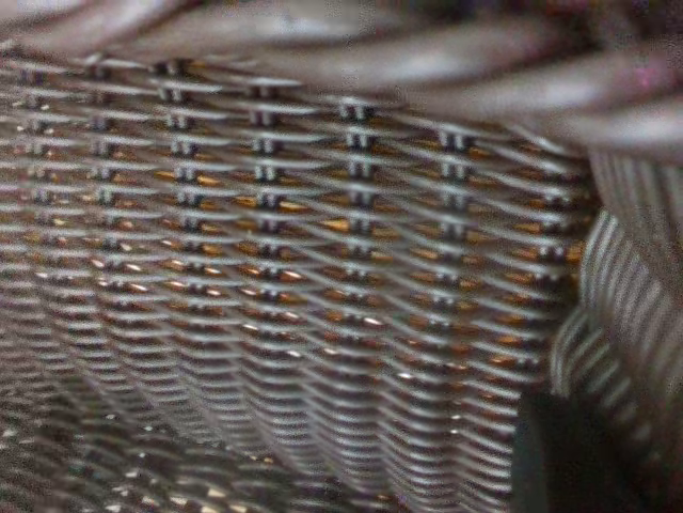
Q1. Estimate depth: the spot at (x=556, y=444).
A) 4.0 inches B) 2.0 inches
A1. A

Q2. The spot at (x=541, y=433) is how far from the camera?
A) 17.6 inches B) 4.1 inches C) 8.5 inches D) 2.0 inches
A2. B

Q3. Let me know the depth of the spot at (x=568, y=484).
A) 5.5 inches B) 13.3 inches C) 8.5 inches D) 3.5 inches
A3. D

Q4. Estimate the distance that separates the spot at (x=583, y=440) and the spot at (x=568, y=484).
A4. 0.6 inches

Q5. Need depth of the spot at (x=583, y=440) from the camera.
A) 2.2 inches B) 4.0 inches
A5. B

